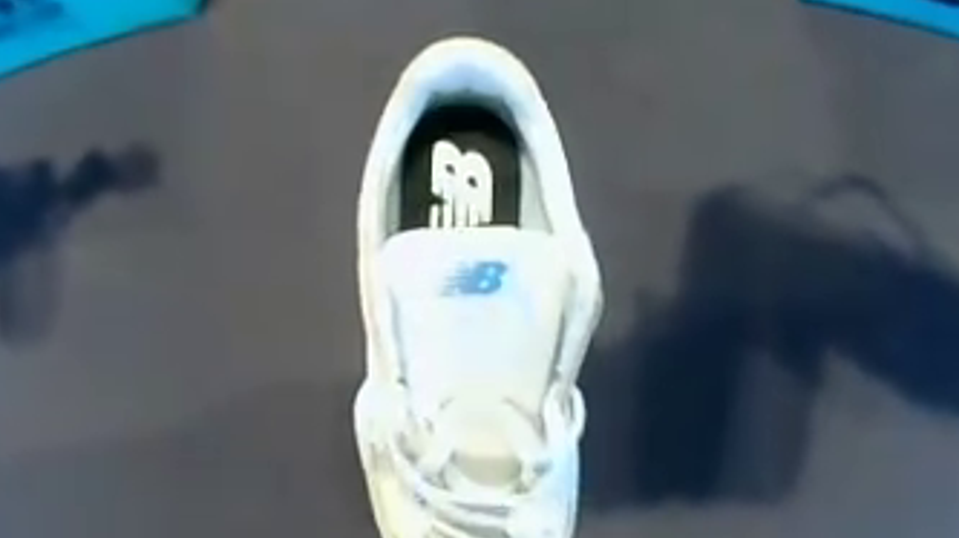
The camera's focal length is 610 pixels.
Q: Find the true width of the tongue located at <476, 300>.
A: Approx. 2.4 inches.
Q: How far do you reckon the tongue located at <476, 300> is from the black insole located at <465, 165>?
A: Approx. 2.7 inches.
